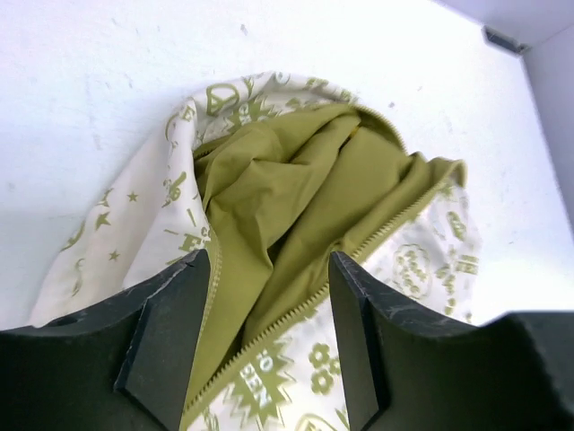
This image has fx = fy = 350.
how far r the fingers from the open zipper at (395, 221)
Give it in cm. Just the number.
14.5
